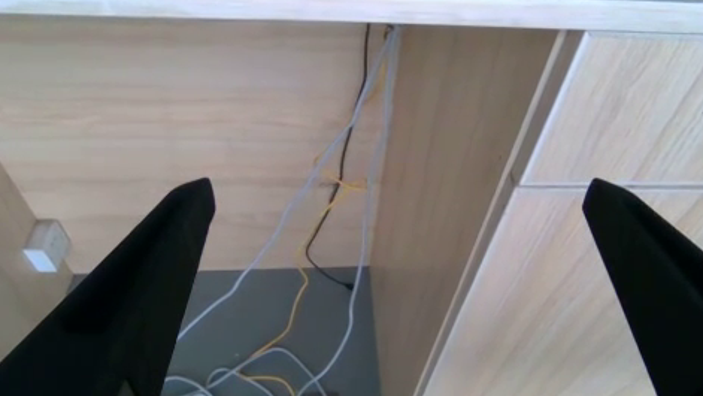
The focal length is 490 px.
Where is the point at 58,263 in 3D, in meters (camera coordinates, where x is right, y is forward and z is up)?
(-0.642, 1.135, -0.146)

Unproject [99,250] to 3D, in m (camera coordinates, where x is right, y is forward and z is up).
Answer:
(-0.603, 1.235, -0.128)

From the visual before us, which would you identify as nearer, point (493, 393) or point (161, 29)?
point (493, 393)

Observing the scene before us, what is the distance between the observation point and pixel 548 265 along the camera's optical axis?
45.0 centimetres

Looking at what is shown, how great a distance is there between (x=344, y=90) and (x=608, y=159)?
0.63 metres

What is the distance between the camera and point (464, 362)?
609mm

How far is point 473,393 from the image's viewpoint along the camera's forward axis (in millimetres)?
695

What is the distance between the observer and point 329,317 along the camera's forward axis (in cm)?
122.8

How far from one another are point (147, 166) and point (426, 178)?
64.1 cm

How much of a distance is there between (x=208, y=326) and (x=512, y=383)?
78.3cm

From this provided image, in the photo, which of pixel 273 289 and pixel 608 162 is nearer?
pixel 608 162

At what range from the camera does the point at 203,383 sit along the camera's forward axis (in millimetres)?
1133

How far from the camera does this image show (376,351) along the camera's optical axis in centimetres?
117.7

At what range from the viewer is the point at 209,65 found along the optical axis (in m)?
0.88

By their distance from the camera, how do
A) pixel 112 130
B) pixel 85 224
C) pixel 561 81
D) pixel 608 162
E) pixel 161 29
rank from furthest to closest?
pixel 85 224, pixel 112 130, pixel 161 29, pixel 608 162, pixel 561 81

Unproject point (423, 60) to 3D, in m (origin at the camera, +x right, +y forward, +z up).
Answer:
(0.099, 0.682, 0.183)

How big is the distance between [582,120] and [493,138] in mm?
92

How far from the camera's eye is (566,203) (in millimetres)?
383

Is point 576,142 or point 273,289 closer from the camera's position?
point 576,142

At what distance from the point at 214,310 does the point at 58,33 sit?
27.21 inches

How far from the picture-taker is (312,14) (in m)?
0.25

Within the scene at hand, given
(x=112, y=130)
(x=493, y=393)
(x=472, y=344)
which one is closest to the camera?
(x=472, y=344)

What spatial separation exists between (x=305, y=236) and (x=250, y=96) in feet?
1.37
